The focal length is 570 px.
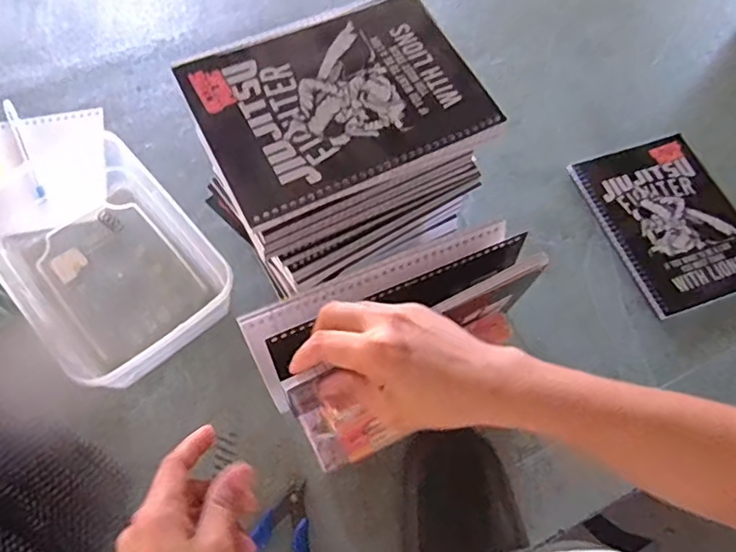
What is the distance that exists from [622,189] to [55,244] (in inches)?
23.77

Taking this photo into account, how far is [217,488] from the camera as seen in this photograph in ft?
1.148

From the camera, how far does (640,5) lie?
78.1cm

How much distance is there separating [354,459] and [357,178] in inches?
9.65

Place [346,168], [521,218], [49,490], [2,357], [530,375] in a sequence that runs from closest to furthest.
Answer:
[530,375] → [346,168] → [49,490] → [2,357] → [521,218]

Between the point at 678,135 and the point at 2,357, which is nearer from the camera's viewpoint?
the point at 2,357

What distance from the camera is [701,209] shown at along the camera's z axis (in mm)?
632

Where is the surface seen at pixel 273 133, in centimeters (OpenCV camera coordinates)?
(-6.5, -9.8, 39.7)

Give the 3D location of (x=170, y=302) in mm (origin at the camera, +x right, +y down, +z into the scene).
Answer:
(-191, 26, 560)

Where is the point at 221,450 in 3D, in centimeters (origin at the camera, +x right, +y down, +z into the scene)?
(-9.5, 11.4, 37.5)

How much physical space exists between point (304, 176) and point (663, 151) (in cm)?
47.9

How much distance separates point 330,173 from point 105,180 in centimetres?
36.3

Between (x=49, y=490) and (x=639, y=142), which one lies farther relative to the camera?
(x=639, y=142)

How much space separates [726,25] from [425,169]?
1.766 feet

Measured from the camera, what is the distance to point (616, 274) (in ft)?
1.931

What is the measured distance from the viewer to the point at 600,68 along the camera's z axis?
740 mm

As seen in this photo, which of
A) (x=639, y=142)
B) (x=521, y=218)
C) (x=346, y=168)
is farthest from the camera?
(x=639, y=142)

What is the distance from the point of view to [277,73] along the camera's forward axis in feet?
1.383

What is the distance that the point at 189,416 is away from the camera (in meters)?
0.525

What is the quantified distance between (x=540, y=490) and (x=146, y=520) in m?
0.334

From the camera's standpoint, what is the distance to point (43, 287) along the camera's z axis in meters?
0.566

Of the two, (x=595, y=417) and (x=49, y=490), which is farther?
(x=49, y=490)

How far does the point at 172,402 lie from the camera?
0.531 meters
